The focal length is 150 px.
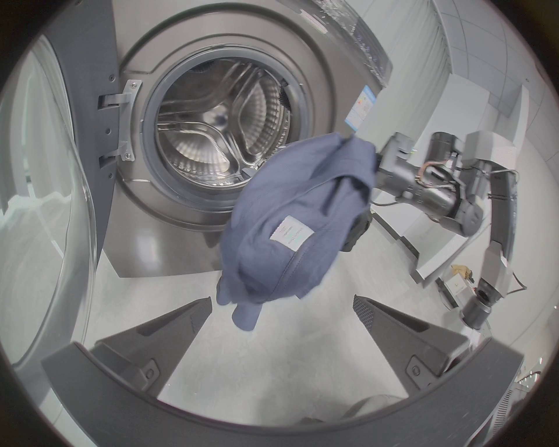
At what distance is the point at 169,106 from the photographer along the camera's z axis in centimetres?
32.1

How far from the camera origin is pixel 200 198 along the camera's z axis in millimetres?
303

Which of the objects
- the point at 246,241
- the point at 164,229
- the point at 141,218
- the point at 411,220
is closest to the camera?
the point at 246,241

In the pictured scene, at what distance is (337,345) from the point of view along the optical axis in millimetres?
479

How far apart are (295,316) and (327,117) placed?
64.6 centimetres

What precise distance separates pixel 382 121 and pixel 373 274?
51.20 inches

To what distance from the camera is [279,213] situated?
155 mm

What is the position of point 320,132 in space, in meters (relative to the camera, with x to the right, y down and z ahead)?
(0.094, -0.210, 0.312)

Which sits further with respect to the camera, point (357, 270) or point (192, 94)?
point (357, 270)

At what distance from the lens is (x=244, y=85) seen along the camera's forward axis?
1.215 feet

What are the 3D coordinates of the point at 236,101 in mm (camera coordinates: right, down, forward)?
(-138, -394, 399)

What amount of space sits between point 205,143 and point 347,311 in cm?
94.4

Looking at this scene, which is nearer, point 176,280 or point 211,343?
point 211,343

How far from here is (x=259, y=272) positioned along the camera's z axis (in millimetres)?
152

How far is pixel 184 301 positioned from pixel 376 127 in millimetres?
1695

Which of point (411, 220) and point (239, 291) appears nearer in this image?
point (239, 291)

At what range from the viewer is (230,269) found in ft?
0.52

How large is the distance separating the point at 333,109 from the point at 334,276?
77.9 centimetres

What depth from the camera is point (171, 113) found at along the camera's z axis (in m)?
0.34

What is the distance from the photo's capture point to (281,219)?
0.509 feet

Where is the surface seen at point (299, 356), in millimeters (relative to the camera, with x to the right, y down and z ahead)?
(68, 455, 406)

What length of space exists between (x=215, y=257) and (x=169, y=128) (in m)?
0.45

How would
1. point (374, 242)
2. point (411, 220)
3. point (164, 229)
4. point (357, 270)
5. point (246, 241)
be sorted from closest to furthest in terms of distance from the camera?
point (246, 241)
point (164, 229)
point (357, 270)
point (374, 242)
point (411, 220)
